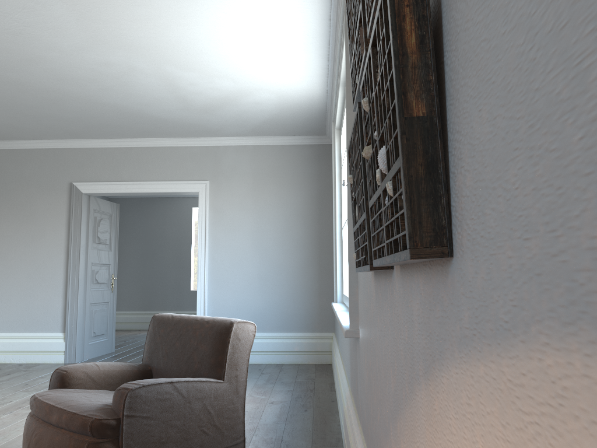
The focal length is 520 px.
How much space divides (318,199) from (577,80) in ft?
19.6

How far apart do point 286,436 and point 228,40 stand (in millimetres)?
2775

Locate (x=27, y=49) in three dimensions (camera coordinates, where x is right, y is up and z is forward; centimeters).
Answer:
(-206, 130, 392)

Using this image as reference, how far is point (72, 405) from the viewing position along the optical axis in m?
2.30

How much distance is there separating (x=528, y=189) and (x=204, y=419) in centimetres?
235

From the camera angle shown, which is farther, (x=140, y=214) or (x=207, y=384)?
(x=140, y=214)

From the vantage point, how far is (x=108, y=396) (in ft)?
8.44

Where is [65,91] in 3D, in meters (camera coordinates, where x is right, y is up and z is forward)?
(-2.17, 1.20, 4.81)

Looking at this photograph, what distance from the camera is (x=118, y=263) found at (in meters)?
10.4

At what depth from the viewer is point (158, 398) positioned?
231 cm

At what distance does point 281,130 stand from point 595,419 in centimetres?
591

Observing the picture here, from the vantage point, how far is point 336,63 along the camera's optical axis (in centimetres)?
372

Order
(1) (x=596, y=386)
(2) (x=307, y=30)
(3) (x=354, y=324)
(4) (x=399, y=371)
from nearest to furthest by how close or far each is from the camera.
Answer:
1. (1) (x=596, y=386)
2. (4) (x=399, y=371)
3. (3) (x=354, y=324)
4. (2) (x=307, y=30)

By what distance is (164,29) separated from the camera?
11.9 ft

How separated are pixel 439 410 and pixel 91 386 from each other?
243 centimetres

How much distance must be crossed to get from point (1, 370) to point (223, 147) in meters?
3.57

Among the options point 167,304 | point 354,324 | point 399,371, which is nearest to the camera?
point 399,371

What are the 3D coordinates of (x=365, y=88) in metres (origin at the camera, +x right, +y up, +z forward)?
(0.14, 0.28, 1.09)

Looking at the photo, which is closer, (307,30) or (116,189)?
(307,30)

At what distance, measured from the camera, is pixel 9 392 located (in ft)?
15.1

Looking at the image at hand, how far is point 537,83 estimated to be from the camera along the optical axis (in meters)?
0.42

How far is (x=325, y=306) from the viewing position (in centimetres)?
619
